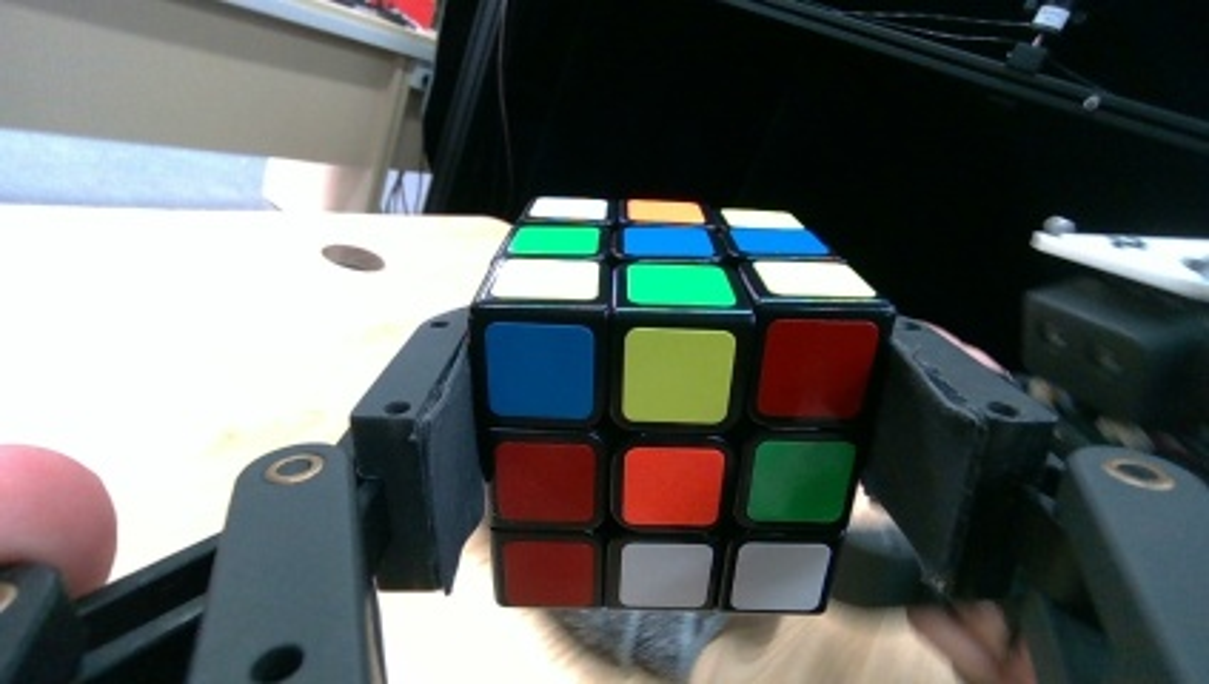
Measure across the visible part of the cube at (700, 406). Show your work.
Physical size ≈ 6.0 cm
Endpoints: (477, 400), (871, 411)
Apparent size = √((871 − 477)² + (411 − 400)²) = 394 px
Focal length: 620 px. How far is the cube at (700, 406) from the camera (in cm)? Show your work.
Depth = focal length × physical size ÷ apparent size = 620 × 6.0 ÷ 394 = 9.4 cm
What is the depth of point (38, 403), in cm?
25.0
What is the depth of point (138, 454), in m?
0.24
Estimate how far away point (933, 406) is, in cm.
8.0
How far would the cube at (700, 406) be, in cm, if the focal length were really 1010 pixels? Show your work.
Depth = focal length × physical size ÷ apparent size = 1010 × 6.0 ÷ 394 = 15.4 cm
